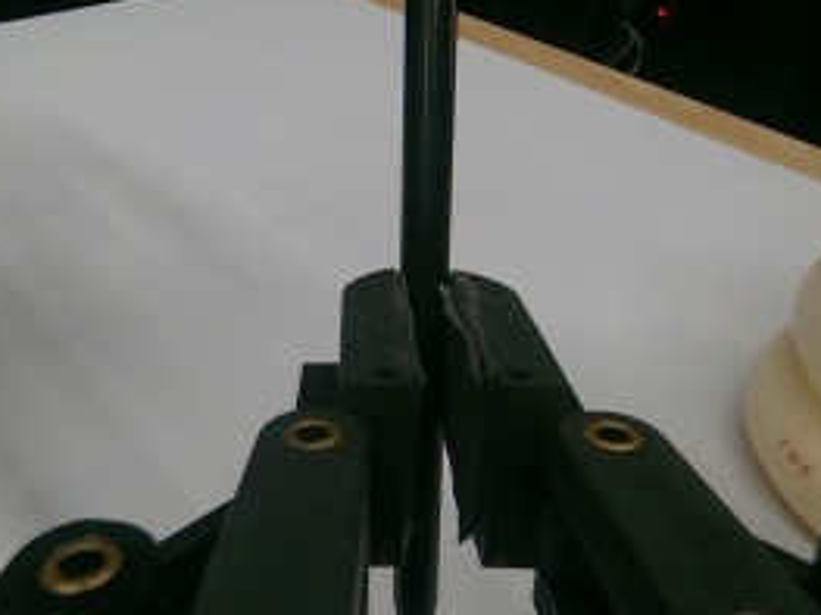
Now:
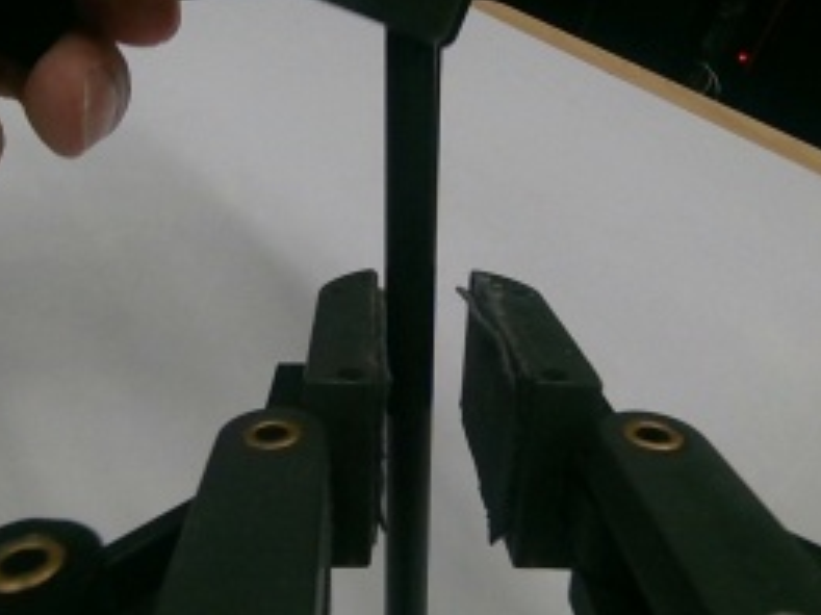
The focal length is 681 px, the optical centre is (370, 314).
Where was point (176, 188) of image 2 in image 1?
[30, 205]
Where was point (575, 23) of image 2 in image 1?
out of view
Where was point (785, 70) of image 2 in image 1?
[701, 21]
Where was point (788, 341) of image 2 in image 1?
[619, 290]
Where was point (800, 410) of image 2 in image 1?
[621, 353]
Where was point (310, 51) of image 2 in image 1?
[179, 54]
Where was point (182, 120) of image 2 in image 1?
[42, 136]
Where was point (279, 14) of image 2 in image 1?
[151, 19]
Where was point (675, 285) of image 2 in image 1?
[517, 248]
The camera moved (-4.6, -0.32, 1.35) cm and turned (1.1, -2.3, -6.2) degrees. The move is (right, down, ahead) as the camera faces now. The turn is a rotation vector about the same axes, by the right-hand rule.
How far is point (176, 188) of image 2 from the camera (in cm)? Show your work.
Same point in image 1: (30, 205)
Lens distortion: small
With the camera's turn undone = (30, 205) rotated by (-1.1, 2.3, 6.2) degrees = (77, 186)
Shift in x = 77 - 176 = -99 px
Pixels from centre = 77 - 370 = -293 px
Depth = (focal length · move right - pixels from centre · move ahead) / shift = (681 · (-4.6) - (-293) · 1.35) / (-99) = (-3132.6 - (-395.55)) / (-99) = -2737.05 / (-99) = 27.6 cm
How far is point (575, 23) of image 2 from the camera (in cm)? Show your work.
Same point in image 1: out of view, so can't triangulate
Depth ≈ 140.5 cm
